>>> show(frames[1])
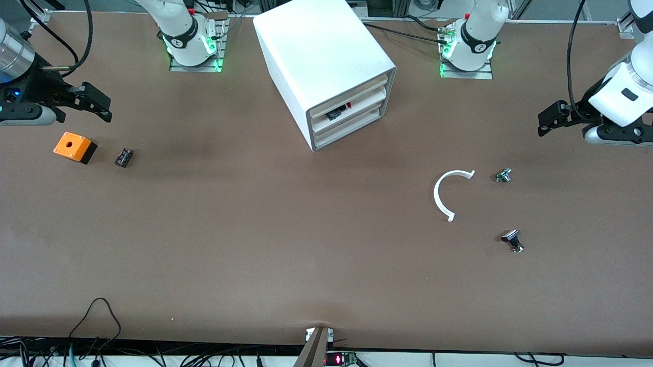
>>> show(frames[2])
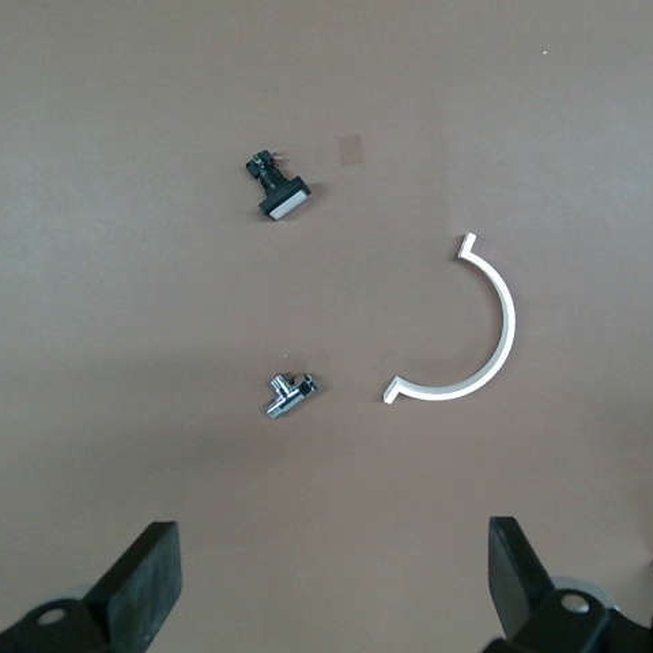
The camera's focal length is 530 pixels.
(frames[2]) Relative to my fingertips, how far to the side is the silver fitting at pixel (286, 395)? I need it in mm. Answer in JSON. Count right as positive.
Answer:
{"right_mm": -78}
